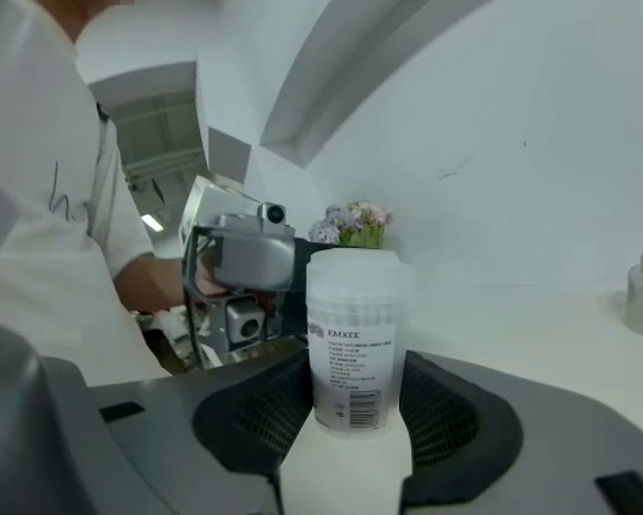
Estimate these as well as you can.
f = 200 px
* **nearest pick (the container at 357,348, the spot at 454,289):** The container at 357,348
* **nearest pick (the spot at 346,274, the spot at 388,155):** The spot at 346,274
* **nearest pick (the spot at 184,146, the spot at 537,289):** The spot at 537,289
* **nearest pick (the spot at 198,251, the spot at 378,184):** The spot at 198,251
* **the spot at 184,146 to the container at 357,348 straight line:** 374.2 cm
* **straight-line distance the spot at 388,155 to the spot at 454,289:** 39.2 cm
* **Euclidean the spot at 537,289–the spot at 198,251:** 53.8 cm
